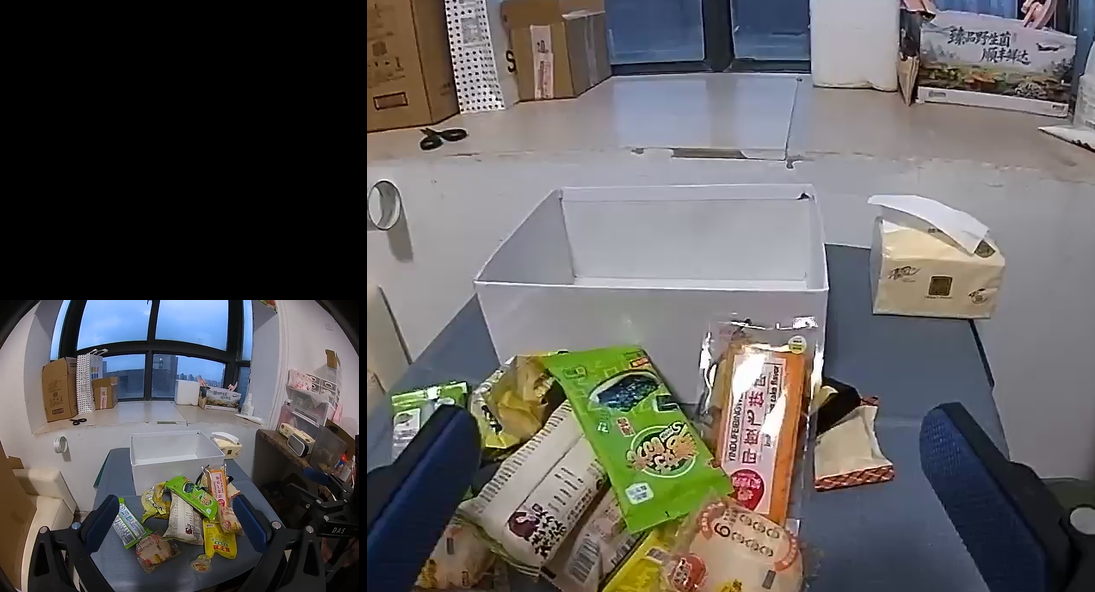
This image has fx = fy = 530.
Estimate depth: the spot at (740, 331). Answer: About 393 mm.
Figure out the depth difference between the spot at (943, 570) and the closer spot at (1042, 498) Answer: The spot at (943, 570) sits 226 mm further back.
Camera distance of the spot at (650, 501)? Answer: It's about 303 mm away.
Report the depth value at the tissue pack at (934, 274). Answer: The tissue pack at (934, 274) sits about 503 mm away.
Would you say the spot at (718, 234) sits under 300 mm away from the camera? Answer: No
If I'm looking through this camera, how far away is the spot at (998, 158)? Answer: Close to 591 mm.
Estimate depth: the spot at (563, 208). Answer: Estimated at 574 mm.
